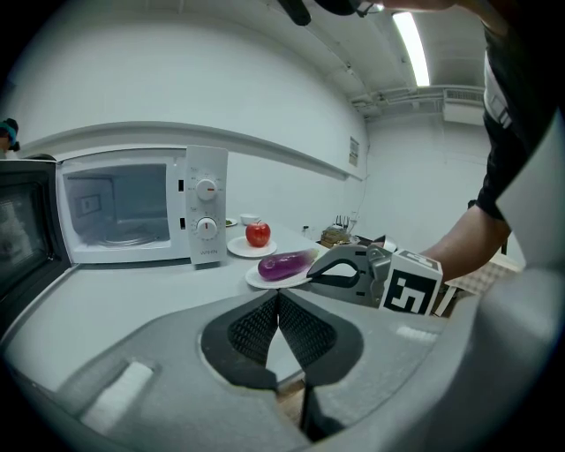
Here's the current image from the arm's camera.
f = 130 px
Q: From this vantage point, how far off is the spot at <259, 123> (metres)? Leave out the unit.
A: 1.191
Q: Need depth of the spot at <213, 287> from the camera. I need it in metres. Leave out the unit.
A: 0.225
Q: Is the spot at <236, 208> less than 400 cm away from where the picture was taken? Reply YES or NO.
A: YES
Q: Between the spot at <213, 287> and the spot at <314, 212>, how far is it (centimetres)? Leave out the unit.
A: 214.0
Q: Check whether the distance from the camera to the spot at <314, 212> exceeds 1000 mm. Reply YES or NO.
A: YES
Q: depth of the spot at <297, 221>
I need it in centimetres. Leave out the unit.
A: 203.6
